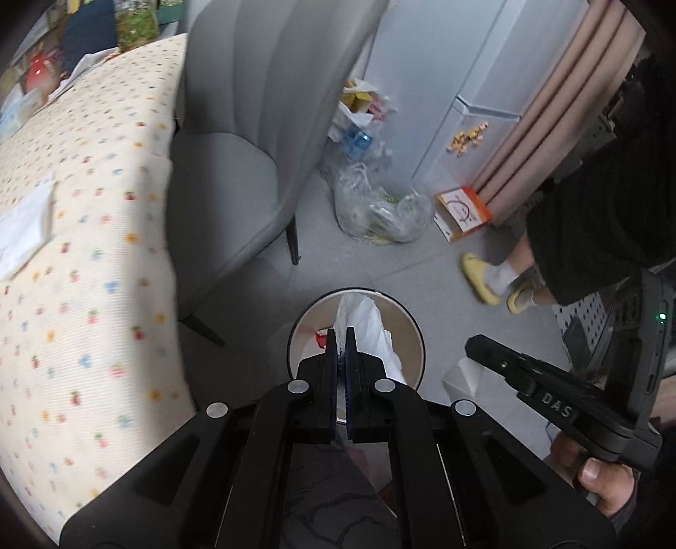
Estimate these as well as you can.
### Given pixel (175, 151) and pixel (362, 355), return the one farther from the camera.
Pixel (175, 151)

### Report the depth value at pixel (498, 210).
1073 mm

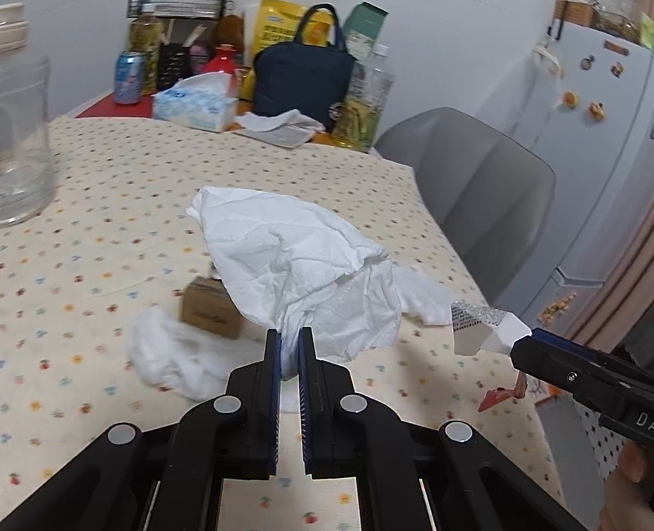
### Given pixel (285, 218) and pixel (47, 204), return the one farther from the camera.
Pixel (47, 204)

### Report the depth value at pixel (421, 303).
313 mm

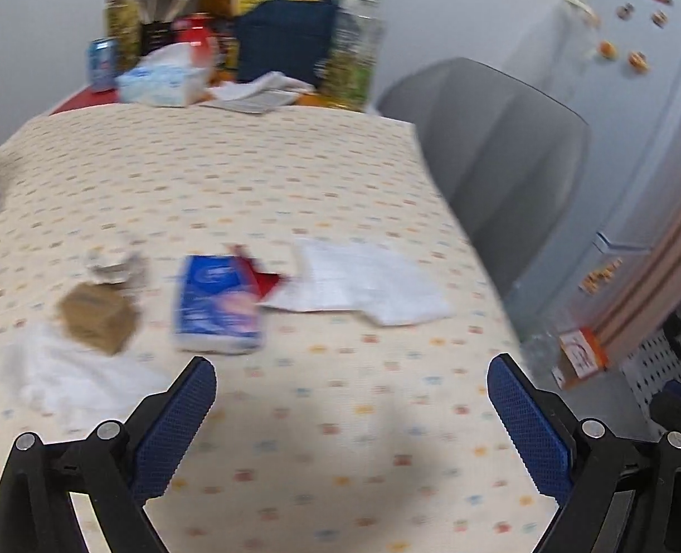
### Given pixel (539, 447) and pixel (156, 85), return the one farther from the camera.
Pixel (156, 85)

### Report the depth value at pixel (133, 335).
192 mm

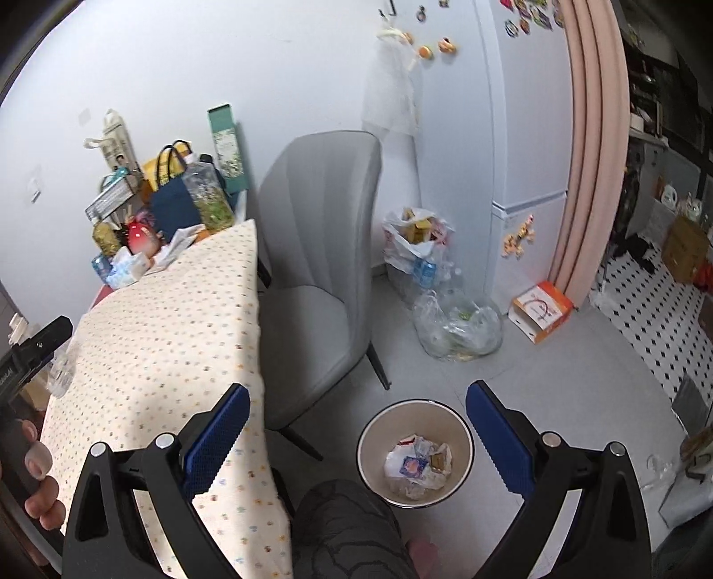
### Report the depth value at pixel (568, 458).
53 mm

